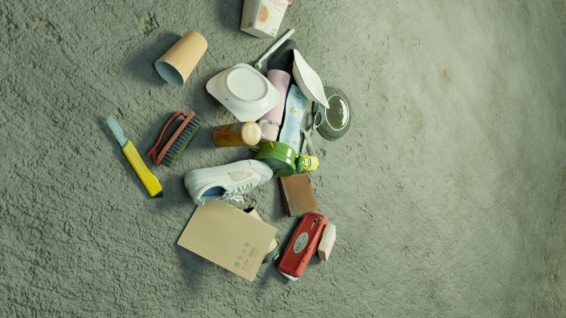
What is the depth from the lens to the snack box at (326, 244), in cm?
121.7
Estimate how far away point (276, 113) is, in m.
1.079
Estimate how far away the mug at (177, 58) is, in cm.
95.9
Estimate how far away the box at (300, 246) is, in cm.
119.5
